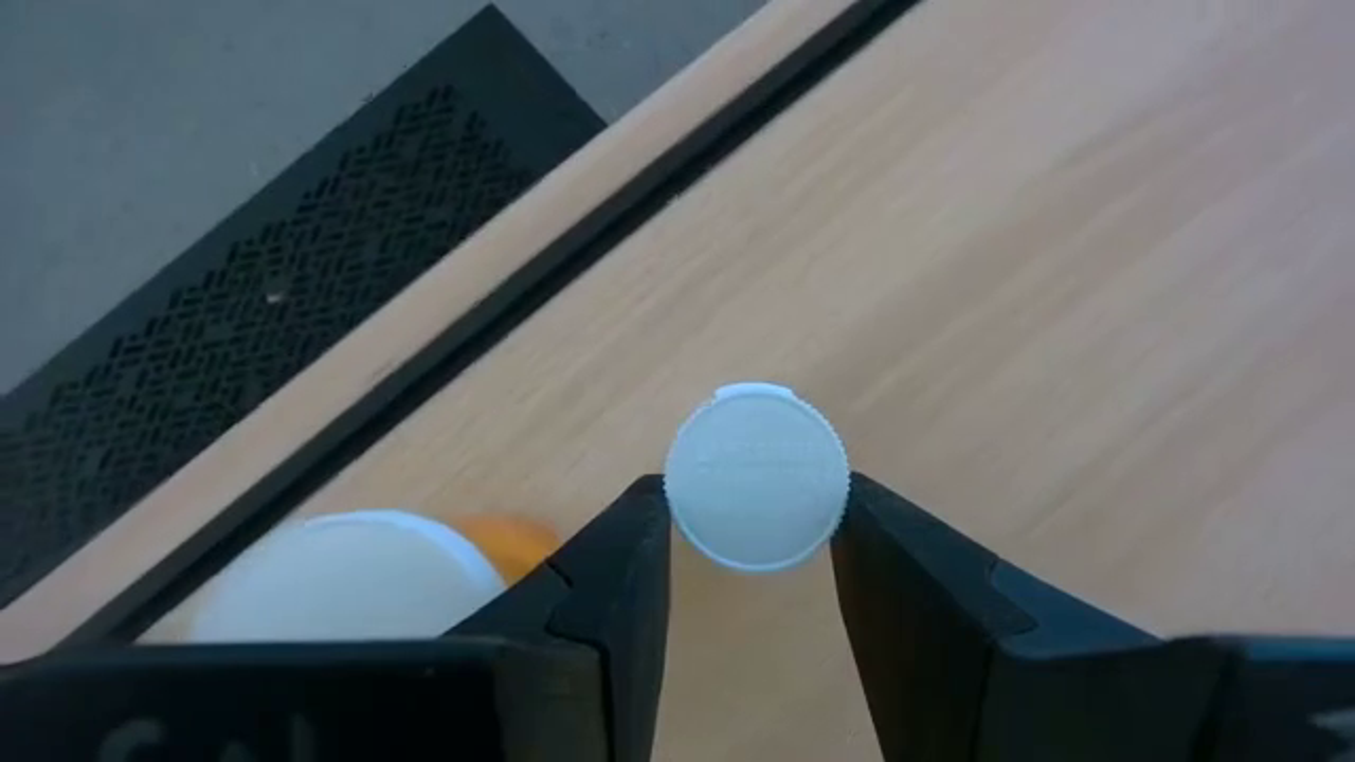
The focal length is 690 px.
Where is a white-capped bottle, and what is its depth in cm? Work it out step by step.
Location: (756, 477)
Edges: (690, 414), (822, 546)
Apparent size = sqrt((822 - 690)^2 + (546 - 414)^2) = 187 px
Physical size ≈ 2.5 cm
Distance = focal length * physical size / apparent size = 690 * 2.5 / 187 = 9.2 cm
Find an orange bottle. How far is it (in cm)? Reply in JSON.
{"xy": [511, 549], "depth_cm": 13.3}
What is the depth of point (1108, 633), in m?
0.06
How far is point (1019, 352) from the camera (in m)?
0.16
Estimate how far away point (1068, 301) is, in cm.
16.1
